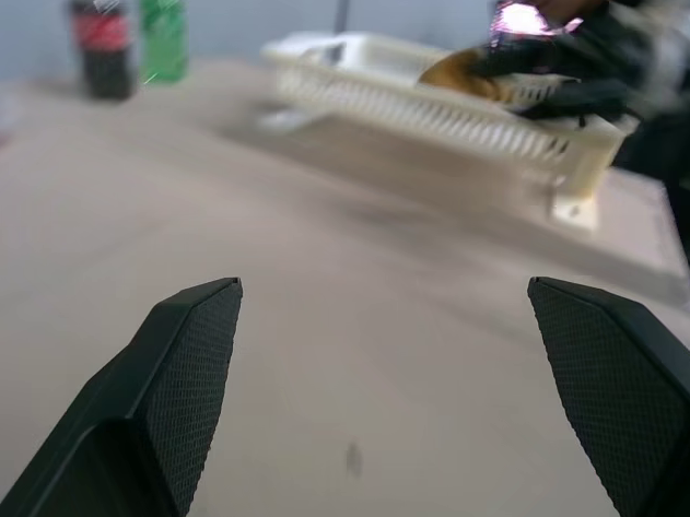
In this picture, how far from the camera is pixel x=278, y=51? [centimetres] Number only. 43.2
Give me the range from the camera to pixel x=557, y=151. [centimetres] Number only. 37.9
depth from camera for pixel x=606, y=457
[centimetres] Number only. 7.2
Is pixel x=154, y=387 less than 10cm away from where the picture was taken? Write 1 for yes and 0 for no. 1
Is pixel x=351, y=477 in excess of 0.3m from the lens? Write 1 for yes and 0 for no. 0
